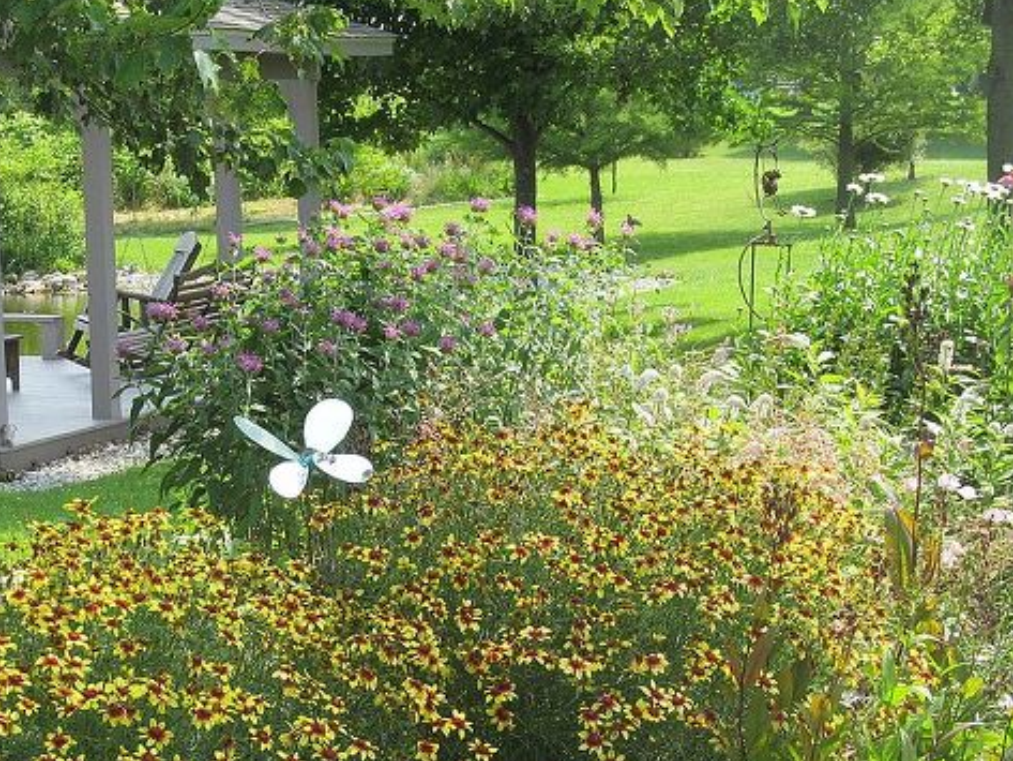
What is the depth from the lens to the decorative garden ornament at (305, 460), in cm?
430.1
